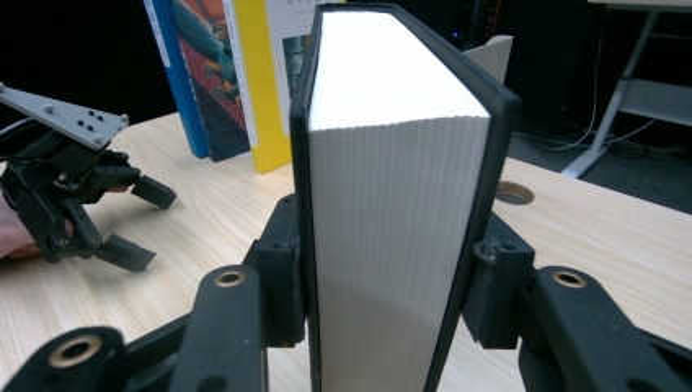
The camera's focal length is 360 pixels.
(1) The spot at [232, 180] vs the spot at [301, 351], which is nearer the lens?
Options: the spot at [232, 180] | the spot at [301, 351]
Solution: the spot at [301, 351]
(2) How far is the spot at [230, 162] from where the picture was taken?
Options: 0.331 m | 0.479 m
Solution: 0.479 m
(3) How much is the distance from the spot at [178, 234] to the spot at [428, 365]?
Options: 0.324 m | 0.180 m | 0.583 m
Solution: 0.324 m
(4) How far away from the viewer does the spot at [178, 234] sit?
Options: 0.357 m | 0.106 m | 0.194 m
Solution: 0.357 m
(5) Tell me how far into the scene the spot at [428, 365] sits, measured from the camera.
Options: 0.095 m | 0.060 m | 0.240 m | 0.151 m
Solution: 0.095 m
